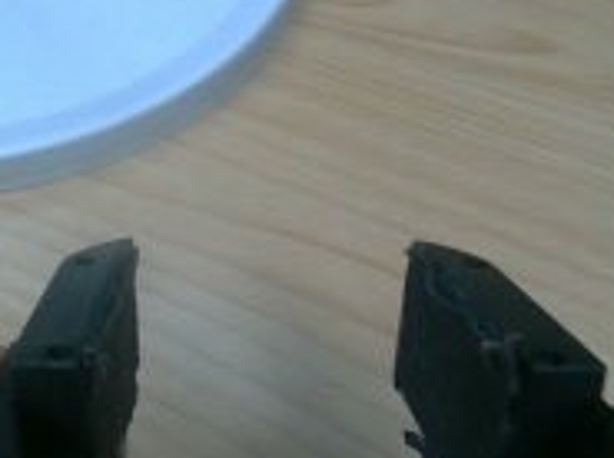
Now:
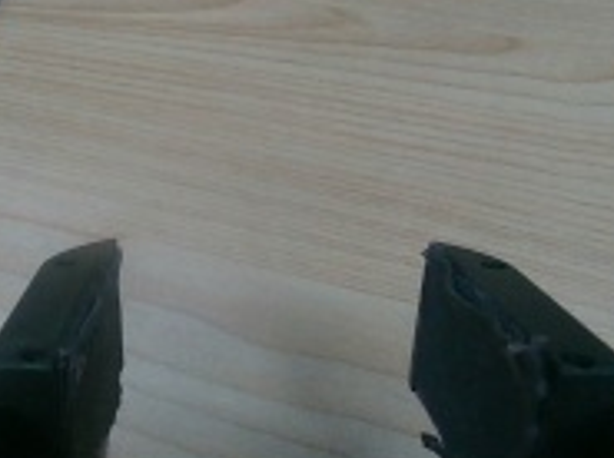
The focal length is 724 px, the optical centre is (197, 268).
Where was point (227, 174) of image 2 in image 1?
[557, 241]
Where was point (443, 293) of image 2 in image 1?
on the gripper
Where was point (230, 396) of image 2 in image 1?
out of view
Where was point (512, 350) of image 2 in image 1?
on the gripper
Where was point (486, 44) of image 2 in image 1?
out of view
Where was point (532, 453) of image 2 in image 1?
on the gripper
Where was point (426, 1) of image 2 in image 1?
out of view
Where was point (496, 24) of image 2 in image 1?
out of view
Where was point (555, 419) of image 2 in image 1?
on the gripper
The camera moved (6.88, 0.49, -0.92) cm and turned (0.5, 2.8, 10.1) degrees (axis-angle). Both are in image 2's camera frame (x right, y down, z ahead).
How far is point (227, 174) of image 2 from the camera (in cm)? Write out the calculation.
In image 1: (557, 241)
Lens distortion: small
With the camera's turn undone = (557, 241) rotated by (-0.5, -2.8, -10.1) degrees = (504, 190)
Parallax in x = 504 - 227 = 277 px
Pixels from centre = 504 - 197 = 307 px
Depth = (focal length × move right - pixels from centre × move ahead) / parallax = (724 × 6.88 - 307 × (-0.92)) / 277 = (4981.12 - (-282.44)) / 277 = 5263.56 / 277 = 19.0 cm
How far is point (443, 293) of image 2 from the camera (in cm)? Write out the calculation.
In image 1: it moves with the camera, so can't triangulate
Estimated depth ≈ 9.1 cm
